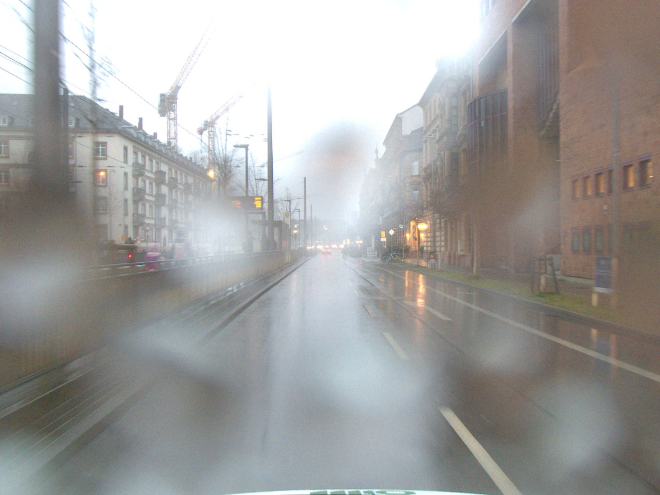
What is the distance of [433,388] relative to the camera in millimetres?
7391

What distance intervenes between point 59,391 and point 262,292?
14573 millimetres

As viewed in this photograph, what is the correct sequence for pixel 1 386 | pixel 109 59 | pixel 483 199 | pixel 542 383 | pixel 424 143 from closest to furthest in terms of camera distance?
pixel 1 386
pixel 542 383
pixel 109 59
pixel 483 199
pixel 424 143

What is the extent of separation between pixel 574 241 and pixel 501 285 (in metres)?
3.78

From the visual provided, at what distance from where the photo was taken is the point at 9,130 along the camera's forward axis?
257ft

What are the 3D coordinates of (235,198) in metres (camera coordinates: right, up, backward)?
(-4.24, 2.10, -30.02)

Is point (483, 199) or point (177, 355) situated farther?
point (483, 199)

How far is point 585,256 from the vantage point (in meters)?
25.9

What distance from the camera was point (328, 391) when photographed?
7.32 metres

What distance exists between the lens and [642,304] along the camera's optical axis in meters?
17.0

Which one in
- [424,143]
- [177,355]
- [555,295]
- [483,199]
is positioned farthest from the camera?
[424,143]

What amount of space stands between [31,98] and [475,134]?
3519 centimetres

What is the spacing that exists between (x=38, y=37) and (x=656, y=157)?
18645mm

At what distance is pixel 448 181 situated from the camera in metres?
49.7

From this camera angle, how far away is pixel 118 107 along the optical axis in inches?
375

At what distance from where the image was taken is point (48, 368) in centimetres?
576

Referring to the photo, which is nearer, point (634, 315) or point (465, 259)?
point (634, 315)

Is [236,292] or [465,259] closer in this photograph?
[236,292]

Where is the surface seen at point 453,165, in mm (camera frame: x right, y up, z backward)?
(9338, 5872, -50144)

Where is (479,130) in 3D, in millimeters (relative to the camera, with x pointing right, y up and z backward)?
(8803, 6579, -39164)

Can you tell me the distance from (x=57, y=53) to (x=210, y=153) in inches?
580

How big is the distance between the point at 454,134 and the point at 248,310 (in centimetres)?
3693

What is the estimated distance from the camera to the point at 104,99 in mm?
9751
